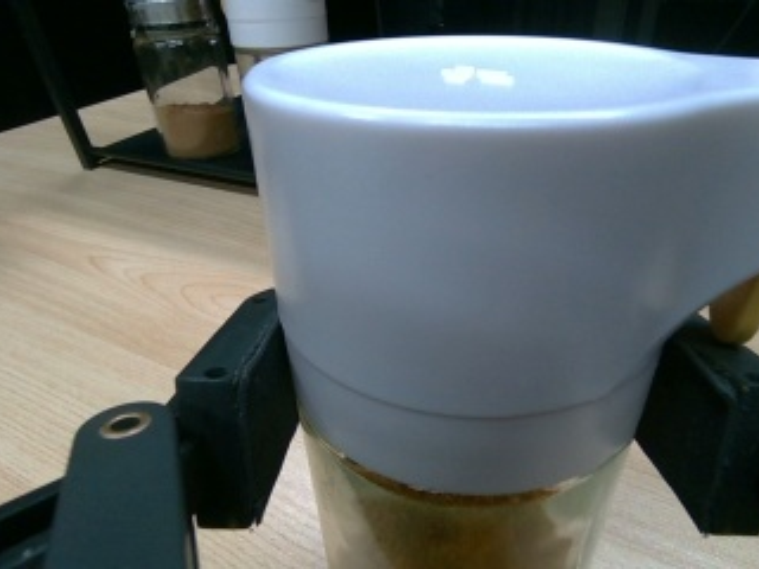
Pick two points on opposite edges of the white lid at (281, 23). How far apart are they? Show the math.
Physical size ≈ 5.4 cm
Endpoints: (228, 23), (326, 23)
Size in the image = 326 − 228 = 98 px
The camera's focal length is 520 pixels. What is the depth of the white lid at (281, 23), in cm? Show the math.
Depth = focal length × physical size / size in the image = 520 × 5.4 / 98 = 28.7 cm
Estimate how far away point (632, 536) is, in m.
0.147
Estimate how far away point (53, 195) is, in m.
0.363
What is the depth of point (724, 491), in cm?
6.5
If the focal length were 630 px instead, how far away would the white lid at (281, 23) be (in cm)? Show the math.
Depth = focal length × physical size / size in the image = 630 × 5.4 / 98 = 34.7 cm
